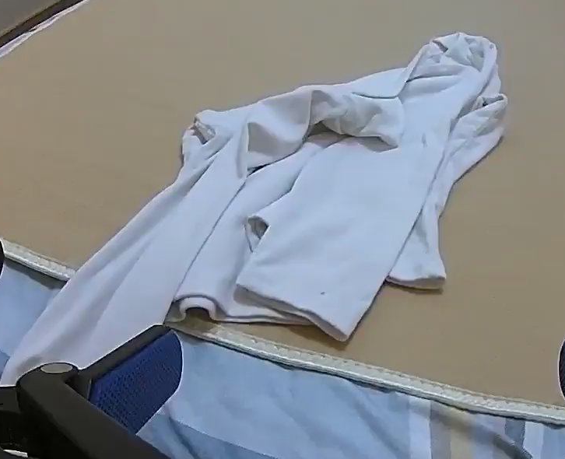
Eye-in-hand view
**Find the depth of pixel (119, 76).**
Roughly 77.7 centimetres.

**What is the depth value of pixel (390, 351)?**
Roughly 48.0 centimetres.

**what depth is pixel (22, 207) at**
Roughly 57.0 centimetres.

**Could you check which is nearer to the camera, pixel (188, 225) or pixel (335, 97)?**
Pixel (188, 225).

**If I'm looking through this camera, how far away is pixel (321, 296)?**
Roughly 50.1 centimetres.

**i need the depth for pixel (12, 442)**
Roughly 8.7 centimetres.

